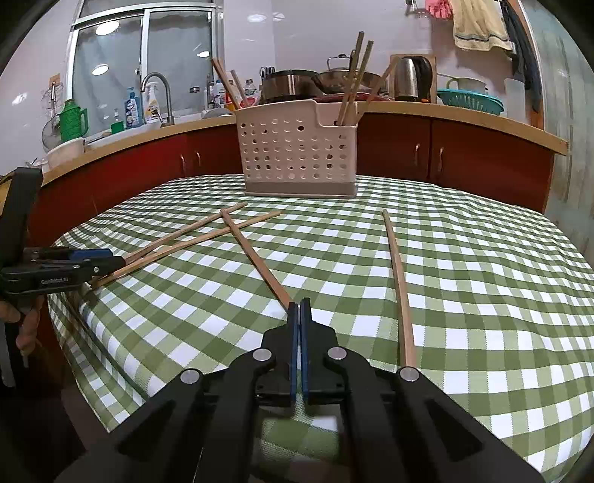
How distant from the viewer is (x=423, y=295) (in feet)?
0.464

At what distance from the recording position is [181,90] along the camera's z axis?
3.980ft

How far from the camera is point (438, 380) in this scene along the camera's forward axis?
0.085 meters

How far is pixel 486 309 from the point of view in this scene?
0.385 feet

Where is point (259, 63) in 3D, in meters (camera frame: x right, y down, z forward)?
(-0.282, -1.346, 1.349)

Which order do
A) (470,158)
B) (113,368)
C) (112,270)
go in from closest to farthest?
(113,368)
(112,270)
(470,158)

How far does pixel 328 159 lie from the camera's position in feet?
1.025

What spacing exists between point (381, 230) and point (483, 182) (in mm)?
480

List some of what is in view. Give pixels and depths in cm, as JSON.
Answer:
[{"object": "perforated holder", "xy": [296, 155], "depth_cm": 32.1}]

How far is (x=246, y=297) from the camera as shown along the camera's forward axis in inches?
6.19

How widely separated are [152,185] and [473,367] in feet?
3.023

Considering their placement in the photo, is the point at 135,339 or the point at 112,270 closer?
the point at 135,339

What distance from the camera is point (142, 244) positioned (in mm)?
247

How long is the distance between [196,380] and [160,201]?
1.541 feet

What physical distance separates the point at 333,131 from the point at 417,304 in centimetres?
24.8

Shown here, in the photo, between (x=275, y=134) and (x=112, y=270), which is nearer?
(x=112, y=270)

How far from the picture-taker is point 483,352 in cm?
8.9

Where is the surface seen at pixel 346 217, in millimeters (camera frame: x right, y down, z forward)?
(59, -29, 271)
